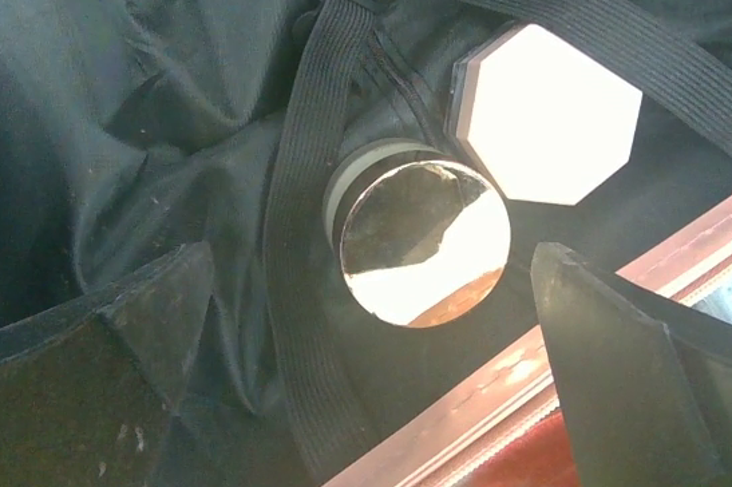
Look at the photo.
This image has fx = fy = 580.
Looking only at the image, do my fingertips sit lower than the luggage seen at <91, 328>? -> No.
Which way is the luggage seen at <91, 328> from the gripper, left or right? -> Relative to the gripper, the luggage seen at <91, 328> is on the left.
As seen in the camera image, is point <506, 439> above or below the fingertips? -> Point <506, 439> appears below the fingertips in the camera image.
